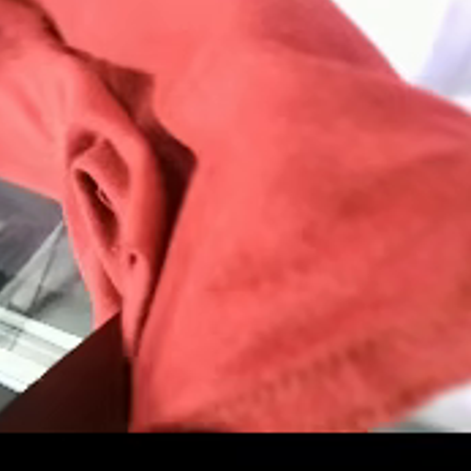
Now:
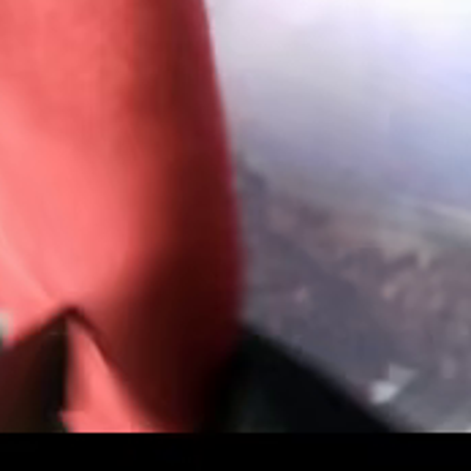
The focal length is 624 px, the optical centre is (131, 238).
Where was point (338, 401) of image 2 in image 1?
on the gripper
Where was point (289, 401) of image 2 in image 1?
on the gripper
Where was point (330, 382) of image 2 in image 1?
on the gripper
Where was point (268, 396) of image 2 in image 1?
on the gripper
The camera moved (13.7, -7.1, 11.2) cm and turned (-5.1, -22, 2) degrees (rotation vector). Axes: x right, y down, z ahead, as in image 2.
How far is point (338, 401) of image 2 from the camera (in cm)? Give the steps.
Match in image 1: it moves with the camera, so can't triangulate
Depth ≈ 11.0 cm
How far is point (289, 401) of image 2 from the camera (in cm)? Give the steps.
Match in image 1: it moves with the camera, so can't triangulate
Depth ≈ 10.9 cm
